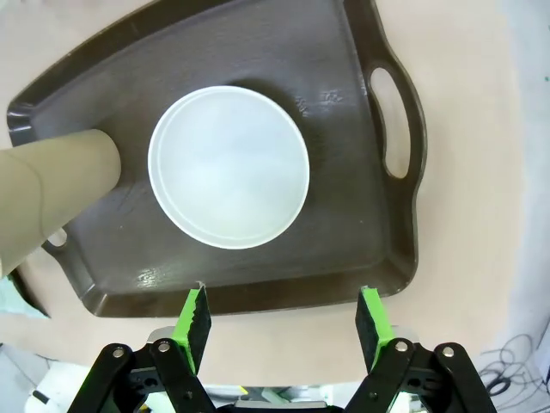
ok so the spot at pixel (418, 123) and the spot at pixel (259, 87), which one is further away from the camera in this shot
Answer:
the spot at pixel (259, 87)
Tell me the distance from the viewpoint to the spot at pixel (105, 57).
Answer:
232 mm
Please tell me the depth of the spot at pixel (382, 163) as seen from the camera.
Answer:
237 mm
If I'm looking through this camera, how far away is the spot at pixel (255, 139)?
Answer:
241 mm
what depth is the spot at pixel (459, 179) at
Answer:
237 mm
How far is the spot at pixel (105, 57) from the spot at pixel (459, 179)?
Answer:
335 mm
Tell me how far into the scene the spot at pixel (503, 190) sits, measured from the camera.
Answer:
233 mm
